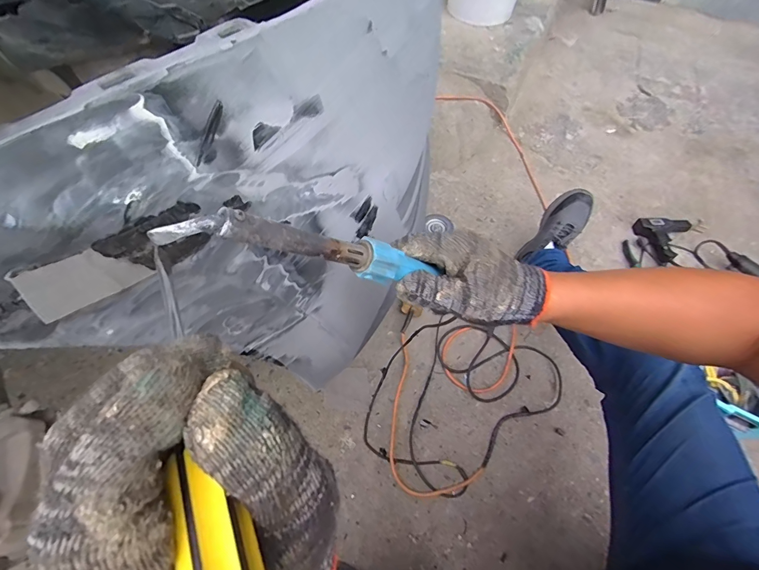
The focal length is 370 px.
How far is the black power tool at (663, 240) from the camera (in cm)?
110.4
